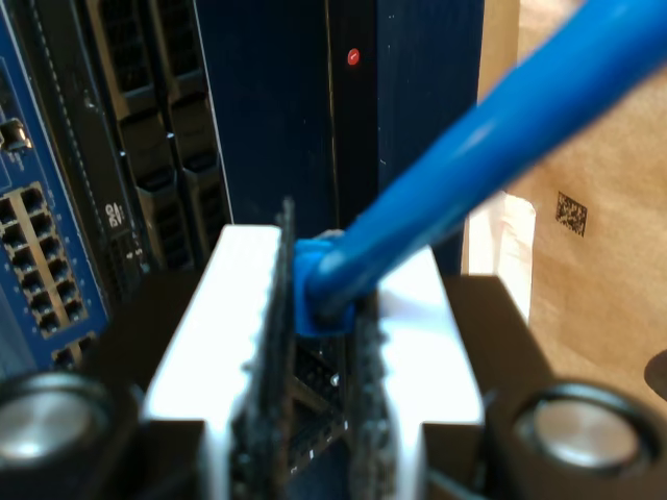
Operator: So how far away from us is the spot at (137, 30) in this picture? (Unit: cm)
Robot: 31.1 centimeters.
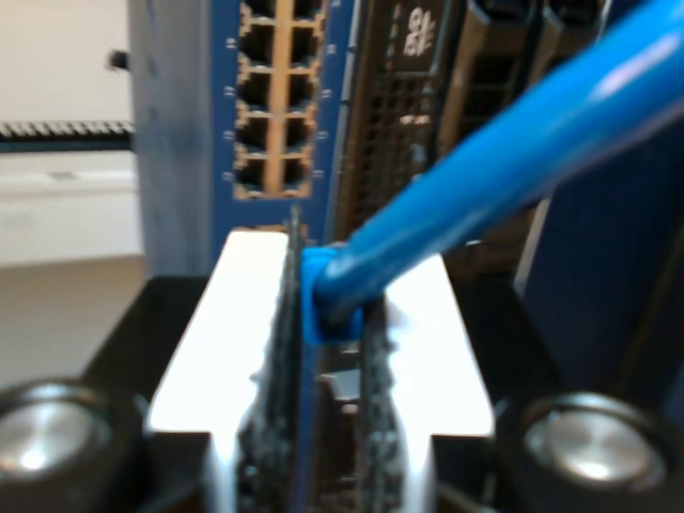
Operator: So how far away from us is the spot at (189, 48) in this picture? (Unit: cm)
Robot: 22.5 centimeters.
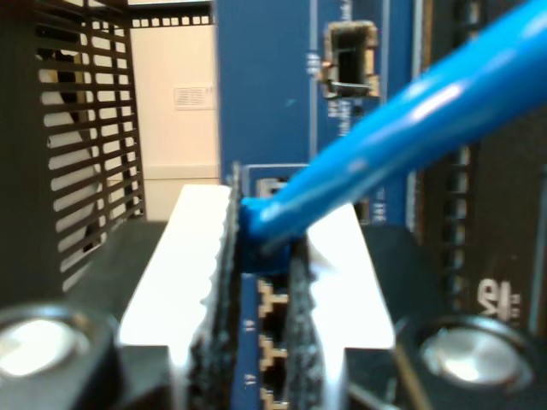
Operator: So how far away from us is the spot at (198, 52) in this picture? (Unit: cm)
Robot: 182.6 centimeters.
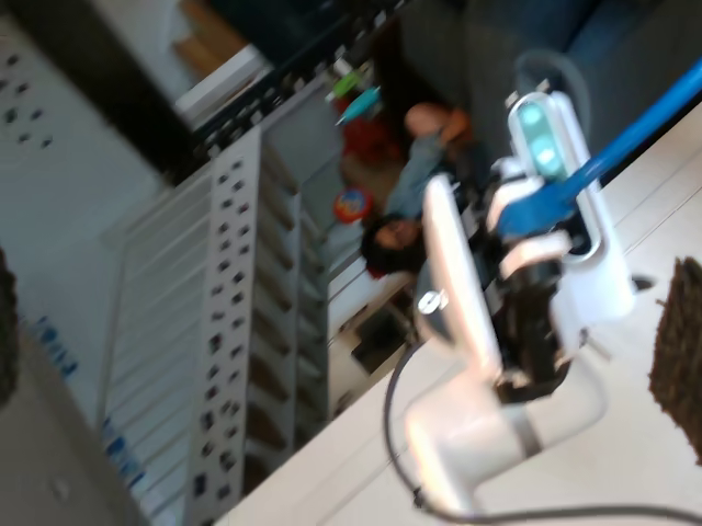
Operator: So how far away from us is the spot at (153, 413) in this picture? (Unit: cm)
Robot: 336.6 centimeters.
